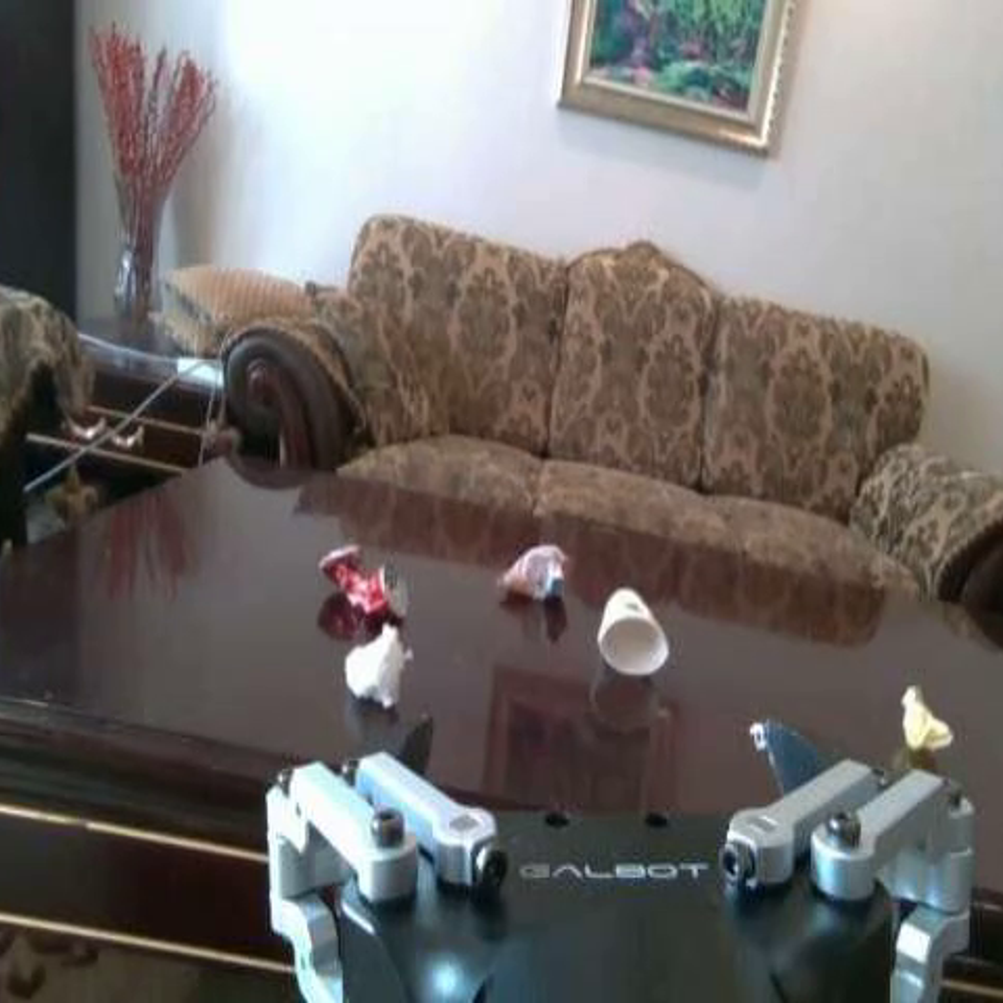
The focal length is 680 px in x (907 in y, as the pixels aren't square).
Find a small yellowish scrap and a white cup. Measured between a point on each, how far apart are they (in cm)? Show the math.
Small yellowish scrap: pixel (924, 724), depth ≈ 83.0 cm
White cup: pixel (630, 634), depth ≈ 85.9 cm
Offset across the image ≈ 36.9 cm
Depth offset = 85.9 − 83.0 = 2.9 cm
Straight-line distance = √(offset across the image² + depth offset²) = √(36.9² + 2.9²) = 37.0 cm
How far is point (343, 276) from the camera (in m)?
2.641
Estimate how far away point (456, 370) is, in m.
2.345
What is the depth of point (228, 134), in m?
2.586
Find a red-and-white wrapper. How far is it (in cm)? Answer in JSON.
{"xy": [358, 586], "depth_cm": 87.1}
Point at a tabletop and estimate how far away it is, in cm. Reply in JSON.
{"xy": [132, 607], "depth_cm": 76.3}
